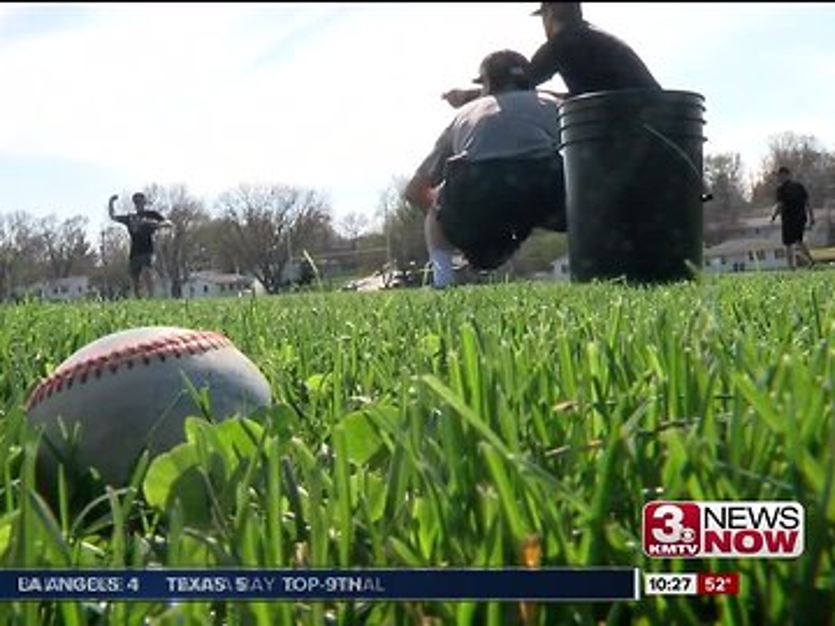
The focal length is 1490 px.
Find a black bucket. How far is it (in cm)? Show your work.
Pixel: (634, 184)
Edges: (634, 91), (636, 281)
Size in pixels = sqrt((636 - 634)^2 + (281 - 91)^2) = 190 px
Real size ≈ 36.0 cm
Depth = focal length * real size / size in pixels = 1490 * 36.0 / 190 = 282.3 cm
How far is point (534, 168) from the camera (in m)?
3.389
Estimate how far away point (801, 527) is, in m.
1.314
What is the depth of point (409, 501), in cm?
138.2
